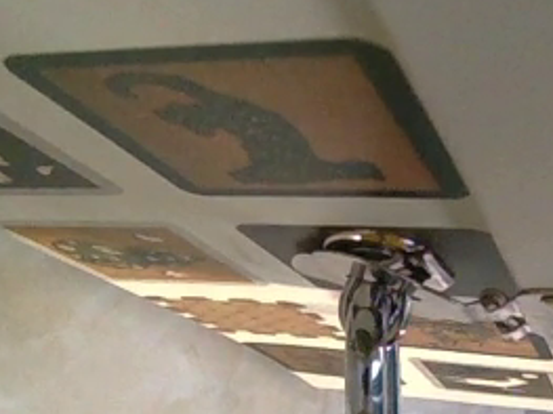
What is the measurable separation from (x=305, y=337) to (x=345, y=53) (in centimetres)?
10.3

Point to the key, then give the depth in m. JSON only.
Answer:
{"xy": [373, 398], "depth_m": 0.086}

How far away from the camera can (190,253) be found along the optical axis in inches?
4.26

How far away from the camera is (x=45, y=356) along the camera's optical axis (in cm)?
12.9

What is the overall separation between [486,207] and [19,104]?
40 millimetres

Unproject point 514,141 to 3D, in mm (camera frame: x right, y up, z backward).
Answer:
(17, 5, -57)

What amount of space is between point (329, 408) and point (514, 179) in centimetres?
18.4

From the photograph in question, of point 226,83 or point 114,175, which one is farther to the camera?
point 114,175

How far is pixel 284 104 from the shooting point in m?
0.06

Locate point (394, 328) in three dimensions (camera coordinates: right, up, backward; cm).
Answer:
(1.3, -1.3, -8.7)

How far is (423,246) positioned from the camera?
3.22 inches

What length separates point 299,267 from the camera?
0.10 metres

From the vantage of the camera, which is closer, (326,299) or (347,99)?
(347,99)

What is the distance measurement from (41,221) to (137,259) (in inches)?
0.62

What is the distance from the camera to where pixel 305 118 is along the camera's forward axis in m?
0.06

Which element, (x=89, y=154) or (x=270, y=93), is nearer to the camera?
(x=270, y=93)

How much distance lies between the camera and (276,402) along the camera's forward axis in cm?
20.5

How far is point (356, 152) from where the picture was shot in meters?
0.07
